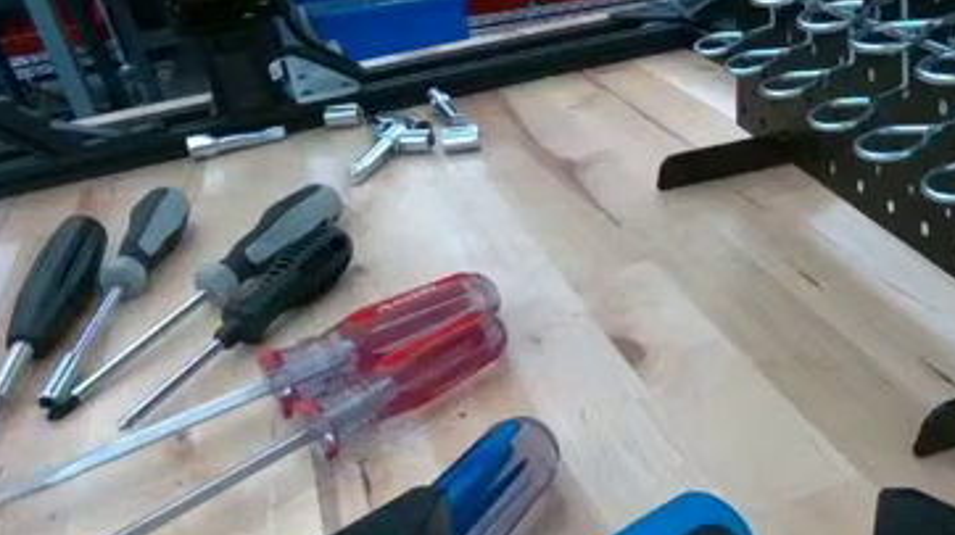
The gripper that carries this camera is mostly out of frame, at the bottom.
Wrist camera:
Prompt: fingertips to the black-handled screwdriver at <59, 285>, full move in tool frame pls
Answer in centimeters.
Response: 28.3 centimeters to the left, then 5.7 centimeters down, then 32.7 centimeters forward

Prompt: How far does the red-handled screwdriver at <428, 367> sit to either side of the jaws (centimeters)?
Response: 7.4 centimeters to the left

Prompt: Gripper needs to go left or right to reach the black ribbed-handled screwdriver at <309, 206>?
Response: Left

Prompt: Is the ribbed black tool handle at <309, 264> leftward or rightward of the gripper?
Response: Left

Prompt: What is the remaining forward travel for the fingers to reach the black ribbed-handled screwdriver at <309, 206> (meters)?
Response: Approximately 0.381 meters

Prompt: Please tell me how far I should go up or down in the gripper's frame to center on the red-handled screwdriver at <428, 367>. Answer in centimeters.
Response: 6.3 centimeters down

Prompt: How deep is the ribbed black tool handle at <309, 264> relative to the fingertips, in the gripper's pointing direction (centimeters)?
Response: Approximately 32.0 centimeters

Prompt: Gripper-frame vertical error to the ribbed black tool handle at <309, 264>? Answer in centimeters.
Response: 4.5 centimeters down

